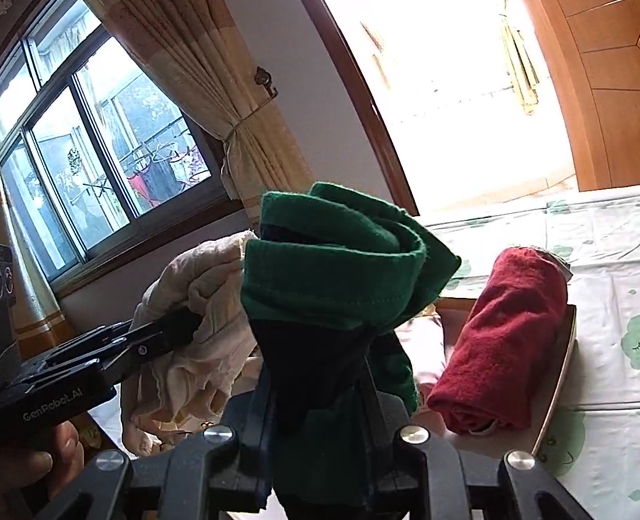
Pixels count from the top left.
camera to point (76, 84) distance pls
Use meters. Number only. 1.30
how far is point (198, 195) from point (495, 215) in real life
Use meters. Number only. 1.23
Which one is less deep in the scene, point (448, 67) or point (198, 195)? point (198, 195)
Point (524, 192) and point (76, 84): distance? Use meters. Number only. 3.25
